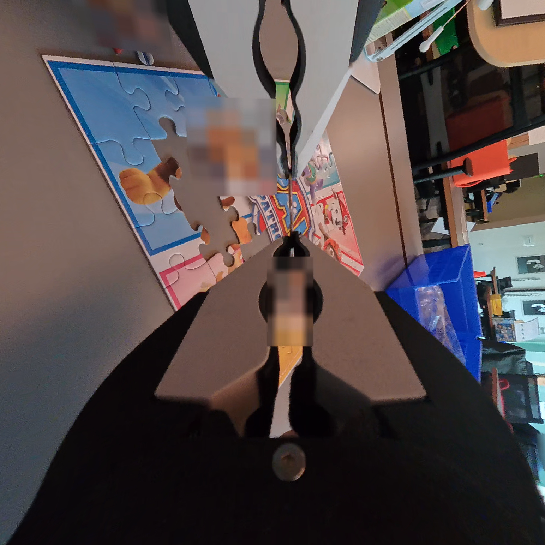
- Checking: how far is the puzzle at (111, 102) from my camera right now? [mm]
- Around 150 mm.
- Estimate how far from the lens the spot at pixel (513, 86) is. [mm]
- Looks like 1001 mm.
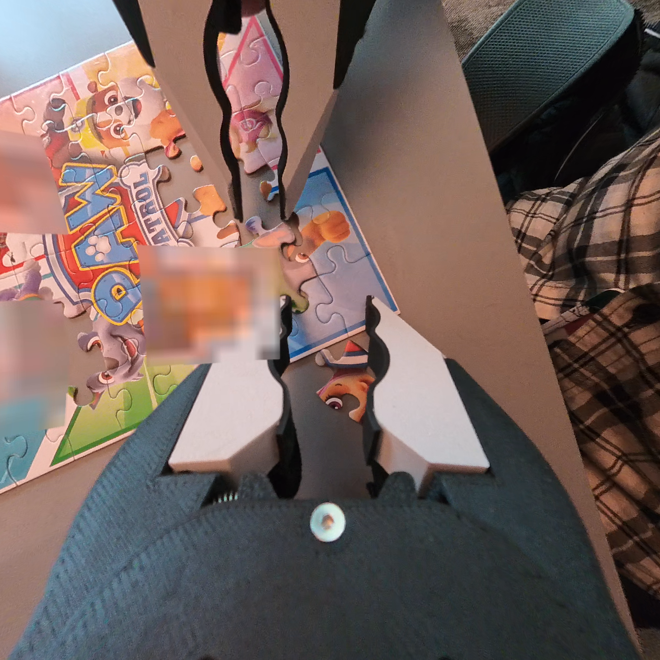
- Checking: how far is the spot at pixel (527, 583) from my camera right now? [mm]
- Around 42 mm.
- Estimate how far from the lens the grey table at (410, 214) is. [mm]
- Looks like 161 mm.
